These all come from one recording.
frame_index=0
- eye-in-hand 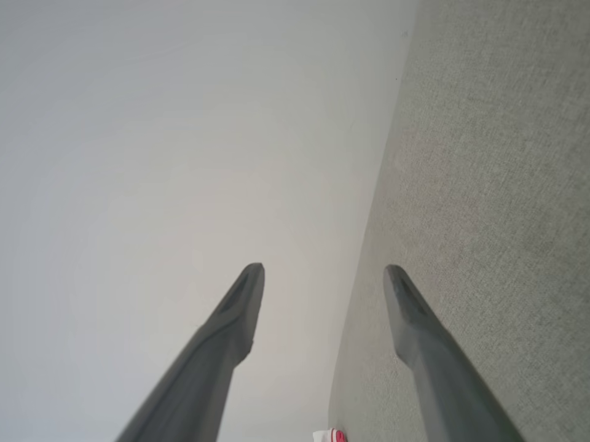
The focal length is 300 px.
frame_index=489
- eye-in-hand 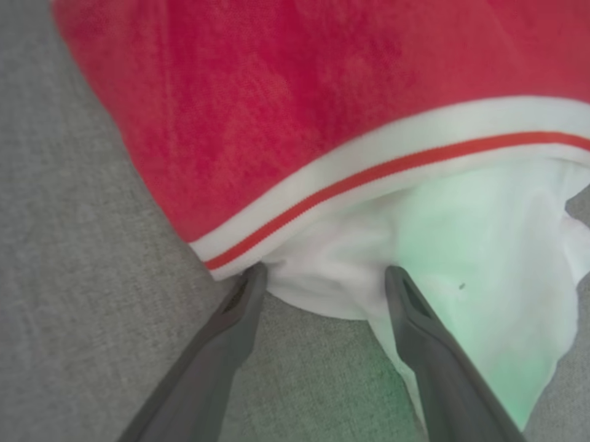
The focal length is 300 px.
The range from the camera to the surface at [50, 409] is 9 cm.
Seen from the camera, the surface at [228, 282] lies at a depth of 10 cm.
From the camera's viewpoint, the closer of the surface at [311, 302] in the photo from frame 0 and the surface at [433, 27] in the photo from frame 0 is the surface at [433, 27] in the photo from frame 0.
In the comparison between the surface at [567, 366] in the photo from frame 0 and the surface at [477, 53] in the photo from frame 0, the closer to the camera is the surface at [567, 366] in the photo from frame 0.
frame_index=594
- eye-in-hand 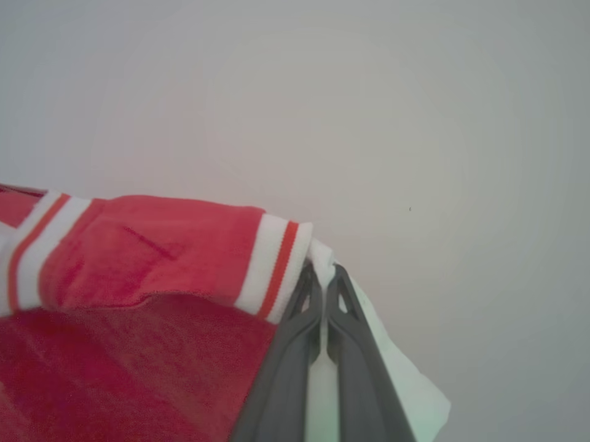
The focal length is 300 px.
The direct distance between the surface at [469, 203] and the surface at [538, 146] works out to 7 cm.
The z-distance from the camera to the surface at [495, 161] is 23 cm.
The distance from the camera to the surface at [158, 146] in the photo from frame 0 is 57 cm.
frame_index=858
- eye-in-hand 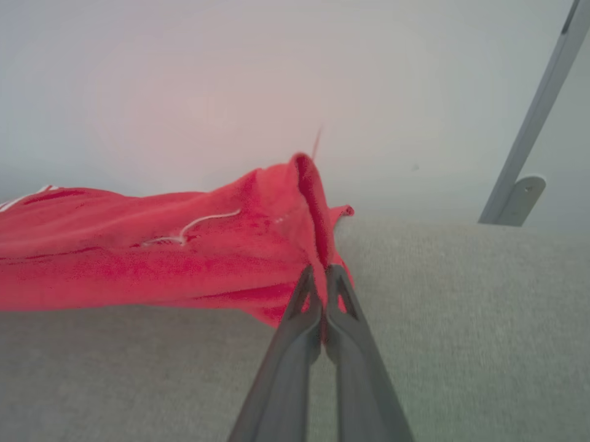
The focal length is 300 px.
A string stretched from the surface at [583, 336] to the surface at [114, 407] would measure 32 cm.
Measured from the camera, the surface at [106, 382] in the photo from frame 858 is 21 cm away.
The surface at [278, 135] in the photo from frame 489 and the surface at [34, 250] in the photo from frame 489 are 7 cm apart.
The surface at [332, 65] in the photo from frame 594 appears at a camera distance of 24 cm.
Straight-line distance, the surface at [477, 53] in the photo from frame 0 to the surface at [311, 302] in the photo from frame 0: 64 cm.
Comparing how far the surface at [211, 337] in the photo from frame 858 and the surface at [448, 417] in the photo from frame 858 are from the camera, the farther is the surface at [211, 337] in the photo from frame 858.
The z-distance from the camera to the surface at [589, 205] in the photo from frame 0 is 11 cm.
